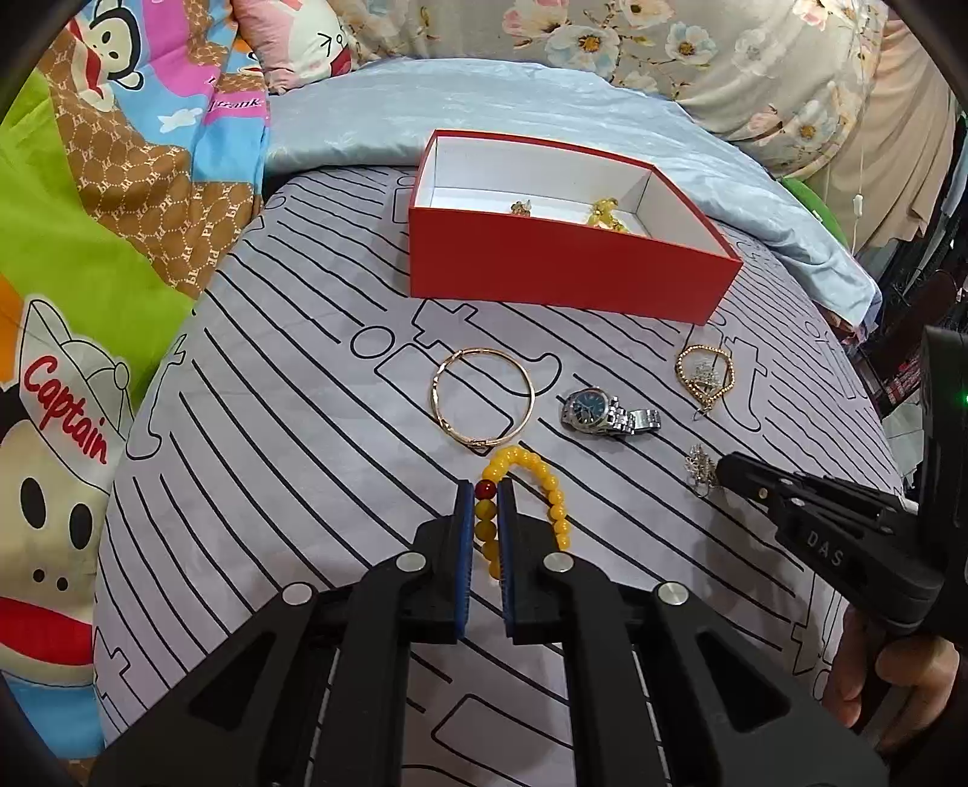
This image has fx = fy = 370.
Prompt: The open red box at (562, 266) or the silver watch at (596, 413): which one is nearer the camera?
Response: silver watch

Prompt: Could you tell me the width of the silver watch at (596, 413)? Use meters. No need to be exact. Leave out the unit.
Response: 0.02

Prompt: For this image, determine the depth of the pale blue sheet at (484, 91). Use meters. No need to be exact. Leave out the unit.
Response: 0.55

